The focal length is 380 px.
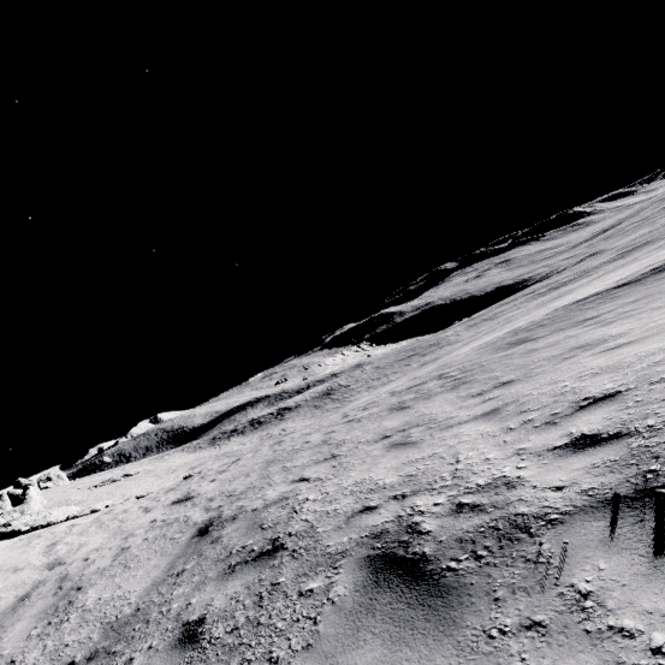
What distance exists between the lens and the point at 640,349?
5.18 metres

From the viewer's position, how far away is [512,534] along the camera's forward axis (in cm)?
248

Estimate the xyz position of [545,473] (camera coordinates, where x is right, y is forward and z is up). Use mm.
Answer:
(1775, 3117, -1177)

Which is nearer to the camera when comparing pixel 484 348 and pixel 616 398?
pixel 616 398

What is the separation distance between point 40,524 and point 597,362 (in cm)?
1894

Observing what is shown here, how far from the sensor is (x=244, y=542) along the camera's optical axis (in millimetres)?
5433

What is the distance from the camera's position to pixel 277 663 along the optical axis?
2640mm

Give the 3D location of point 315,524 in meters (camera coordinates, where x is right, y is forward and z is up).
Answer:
(-0.19, 4.58, -2.29)

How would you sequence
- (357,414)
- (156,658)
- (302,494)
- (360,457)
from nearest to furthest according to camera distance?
(156,658)
(302,494)
(360,457)
(357,414)

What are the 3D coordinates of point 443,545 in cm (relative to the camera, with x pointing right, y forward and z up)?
(82, 280, -158)

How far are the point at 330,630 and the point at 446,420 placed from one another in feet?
16.9

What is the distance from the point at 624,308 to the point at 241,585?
39.8ft

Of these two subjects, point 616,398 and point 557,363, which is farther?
point 557,363

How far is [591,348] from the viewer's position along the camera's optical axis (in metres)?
7.60

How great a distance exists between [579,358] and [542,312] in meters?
18.6

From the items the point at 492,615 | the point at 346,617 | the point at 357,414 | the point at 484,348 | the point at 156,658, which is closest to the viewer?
the point at 492,615

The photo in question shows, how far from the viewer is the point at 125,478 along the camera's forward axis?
169ft

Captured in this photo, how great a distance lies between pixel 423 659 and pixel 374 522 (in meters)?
1.80

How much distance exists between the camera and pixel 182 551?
6.95m

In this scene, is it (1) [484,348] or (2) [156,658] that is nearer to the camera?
(2) [156,658]

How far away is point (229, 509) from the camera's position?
26.7ft

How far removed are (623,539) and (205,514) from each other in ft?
28.1

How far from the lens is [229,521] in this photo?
7.09 metres
